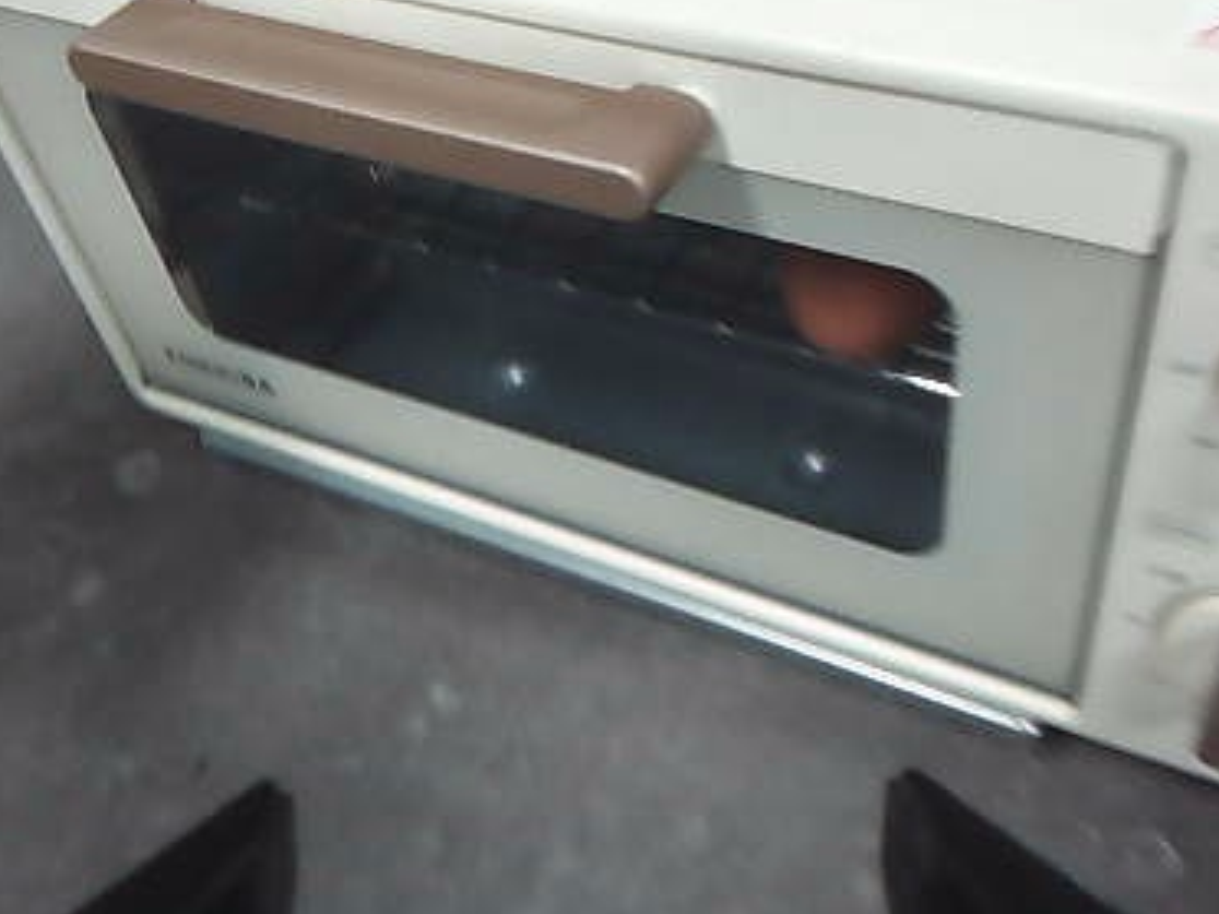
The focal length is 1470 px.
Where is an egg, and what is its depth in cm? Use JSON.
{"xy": [856, 309], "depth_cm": 32.6}
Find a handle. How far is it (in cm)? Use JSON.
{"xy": [594, 149], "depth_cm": 25.6}
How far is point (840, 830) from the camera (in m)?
0.37
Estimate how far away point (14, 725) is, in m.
0.43
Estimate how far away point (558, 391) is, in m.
0.47
